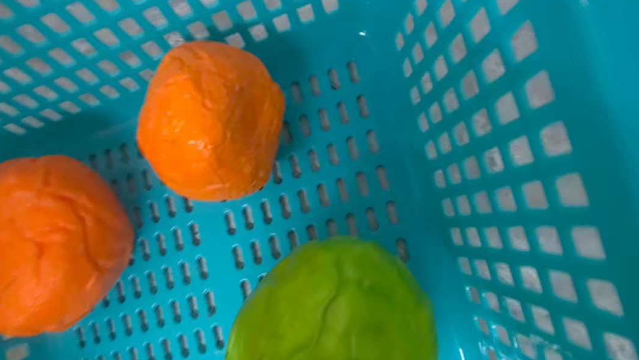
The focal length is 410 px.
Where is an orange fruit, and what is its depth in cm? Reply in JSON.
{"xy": [214, 106], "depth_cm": 13.9}
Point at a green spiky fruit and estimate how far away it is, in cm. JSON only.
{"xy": [331, 359], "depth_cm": 11.3}
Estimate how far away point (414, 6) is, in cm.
13.9
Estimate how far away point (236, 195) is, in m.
0.159
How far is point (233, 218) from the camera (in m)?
0.192
